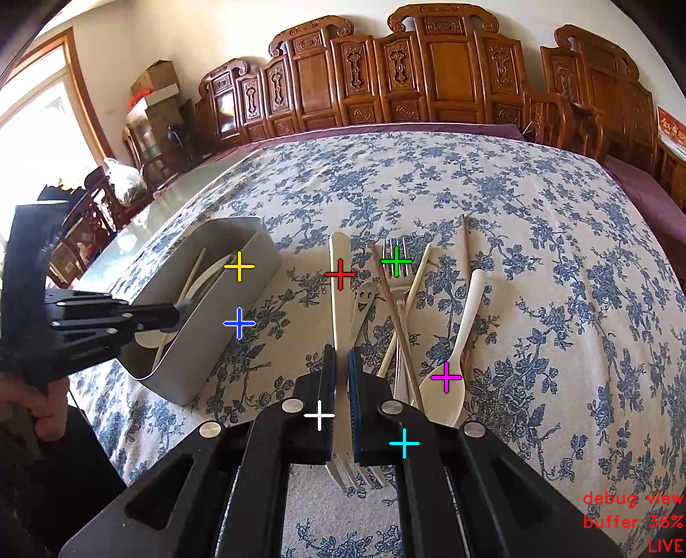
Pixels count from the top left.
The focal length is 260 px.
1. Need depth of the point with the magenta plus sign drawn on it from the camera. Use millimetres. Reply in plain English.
Depth: 162 millimeters.
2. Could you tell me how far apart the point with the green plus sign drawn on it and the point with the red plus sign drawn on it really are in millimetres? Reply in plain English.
Somewhere around 140 millimeters.
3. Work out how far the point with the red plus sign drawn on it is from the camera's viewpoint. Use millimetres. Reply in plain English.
Close to 127 millimeters.
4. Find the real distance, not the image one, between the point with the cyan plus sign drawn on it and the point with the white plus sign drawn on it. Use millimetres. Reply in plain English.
My estimate is 29 millimeters.
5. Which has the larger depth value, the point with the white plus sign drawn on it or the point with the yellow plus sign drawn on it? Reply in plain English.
That's the point with the yellow plus sign drawn on it.
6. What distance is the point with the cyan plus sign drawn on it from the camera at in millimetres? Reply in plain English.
Maybe 63 millimeters.
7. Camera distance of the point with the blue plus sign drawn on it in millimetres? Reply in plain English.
Approximately 243 millimeters.
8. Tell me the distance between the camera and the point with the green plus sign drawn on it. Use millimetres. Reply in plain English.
254 millimeters, roughly.
